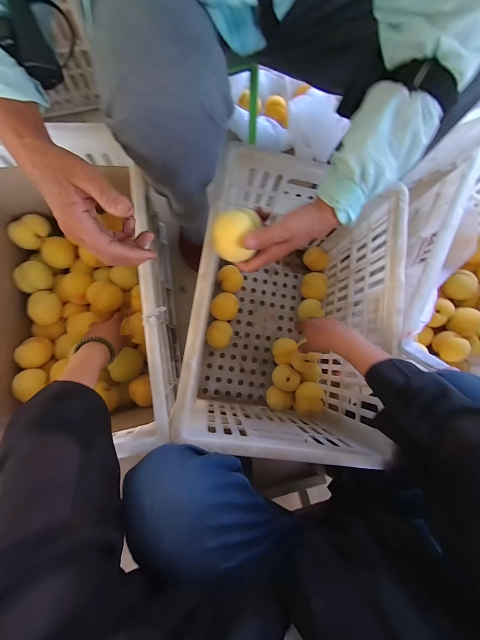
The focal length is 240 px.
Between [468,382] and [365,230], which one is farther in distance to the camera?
[365,230]

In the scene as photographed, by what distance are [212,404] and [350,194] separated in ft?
1.627

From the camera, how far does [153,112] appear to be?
8.71 inches

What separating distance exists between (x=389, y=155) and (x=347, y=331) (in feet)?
0.767

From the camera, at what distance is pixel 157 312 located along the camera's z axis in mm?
362

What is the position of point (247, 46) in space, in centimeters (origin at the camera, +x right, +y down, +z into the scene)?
(1.1, -40.2, 35.3)

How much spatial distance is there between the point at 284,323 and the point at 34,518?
58.9 centimetres

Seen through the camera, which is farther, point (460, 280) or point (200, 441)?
point (460, 280)

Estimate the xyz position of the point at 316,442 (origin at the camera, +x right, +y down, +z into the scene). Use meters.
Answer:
(0.127, 0.204, 0.401)

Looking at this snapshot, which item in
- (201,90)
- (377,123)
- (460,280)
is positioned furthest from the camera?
(460,280)

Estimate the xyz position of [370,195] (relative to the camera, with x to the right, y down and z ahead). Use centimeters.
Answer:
(16.2, -15.6, 29.9)

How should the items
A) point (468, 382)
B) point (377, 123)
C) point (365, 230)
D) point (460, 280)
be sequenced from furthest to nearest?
point (460, 280) → point (365, 230) → point (468, 382) → point (377, 123)

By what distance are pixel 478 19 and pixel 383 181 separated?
0.132m

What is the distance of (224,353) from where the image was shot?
0.652 m

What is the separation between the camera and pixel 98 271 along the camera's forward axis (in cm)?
56.9

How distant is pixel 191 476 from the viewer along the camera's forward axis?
264mm

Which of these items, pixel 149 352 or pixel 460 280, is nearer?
pixel 149 352

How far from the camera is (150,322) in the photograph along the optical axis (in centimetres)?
35.3

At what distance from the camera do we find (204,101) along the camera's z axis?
0.747 ft

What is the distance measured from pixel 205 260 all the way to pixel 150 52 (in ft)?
0.729

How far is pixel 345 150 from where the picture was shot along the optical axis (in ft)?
0.917

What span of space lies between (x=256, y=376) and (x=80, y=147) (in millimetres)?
596

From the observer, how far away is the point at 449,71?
23.8 centimetres
